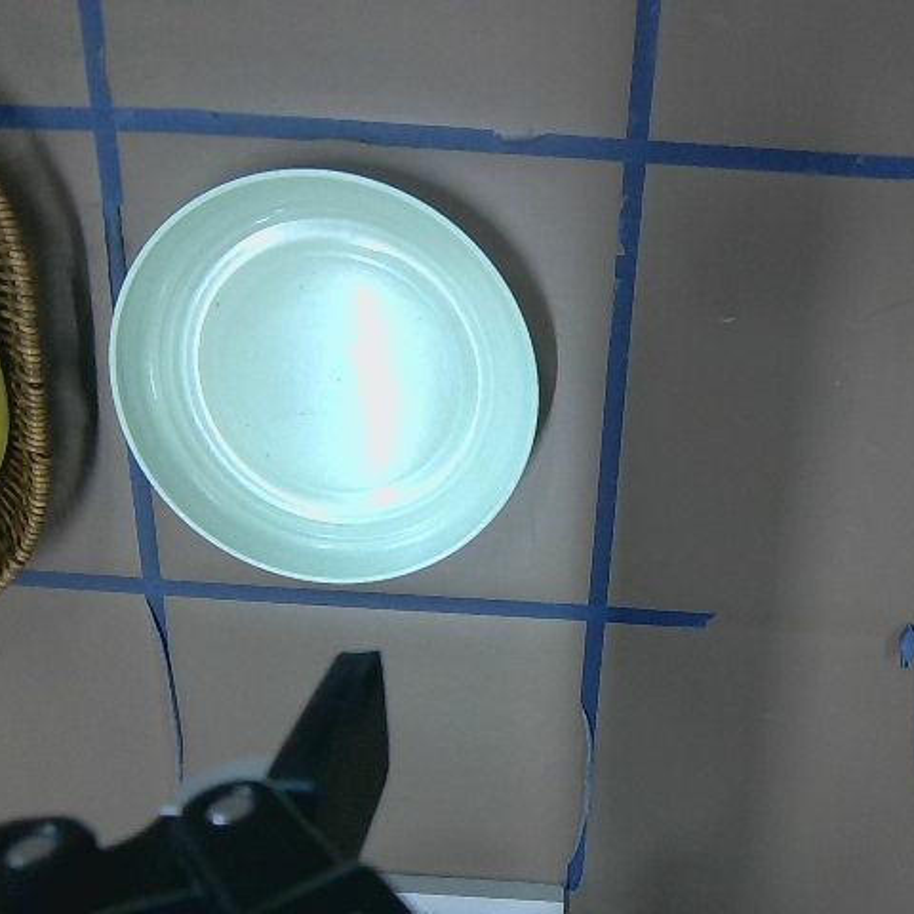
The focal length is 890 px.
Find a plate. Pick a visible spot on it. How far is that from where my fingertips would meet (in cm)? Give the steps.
Where the fingertips would meet: at (650, 670), depth: about 15.9 cm
Plate: at (324, 372), depth: about 42.4 cm
Ahead = object depth - fingertip depth = 42.4 - 15.9 = 26.5 cm
Right of the fingertips: about -13.6 cm
Down from the fingertips: about -7.8 cm
Distance = sqrt(ahead^2 + right^2 + down^2) = sqrt(26.5^2 + (-13.6)^2 + (-7.8)^2) = 30.8 cm
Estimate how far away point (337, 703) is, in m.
0.124
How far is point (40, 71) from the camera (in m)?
0.386
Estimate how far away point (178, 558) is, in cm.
46.7
